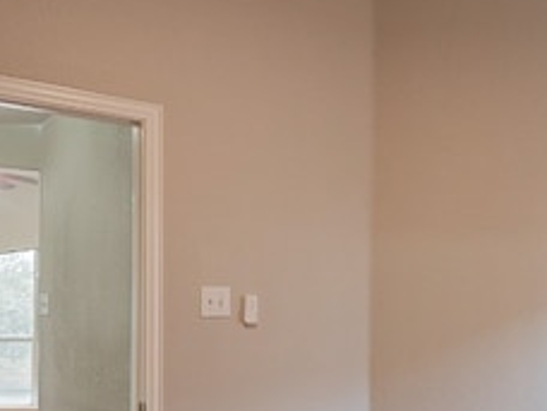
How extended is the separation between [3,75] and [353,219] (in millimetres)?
1453

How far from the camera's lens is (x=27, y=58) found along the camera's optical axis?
2.90 m

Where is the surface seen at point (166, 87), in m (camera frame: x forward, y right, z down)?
(3.13, -0.38, -0.43)

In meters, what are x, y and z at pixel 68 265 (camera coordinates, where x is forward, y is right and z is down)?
(4.31, -1.06, 0.35)

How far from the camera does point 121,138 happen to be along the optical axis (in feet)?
12.3

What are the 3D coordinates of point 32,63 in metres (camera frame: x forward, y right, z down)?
(2.90, -0.79, -0.46)

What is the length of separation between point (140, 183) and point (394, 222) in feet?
3.71

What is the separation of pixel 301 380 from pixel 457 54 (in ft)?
5.47

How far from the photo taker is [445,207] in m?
3.38

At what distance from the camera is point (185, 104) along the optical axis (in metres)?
3.15

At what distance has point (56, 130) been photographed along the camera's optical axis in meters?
4.71

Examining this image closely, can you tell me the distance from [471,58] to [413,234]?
2.82 feet

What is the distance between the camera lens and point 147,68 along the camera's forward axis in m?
3.11

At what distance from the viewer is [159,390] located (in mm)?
2919

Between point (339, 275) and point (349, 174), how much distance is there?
0.47 metres

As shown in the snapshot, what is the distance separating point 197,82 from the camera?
10.5 ft

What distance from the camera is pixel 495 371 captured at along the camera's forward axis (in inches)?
126
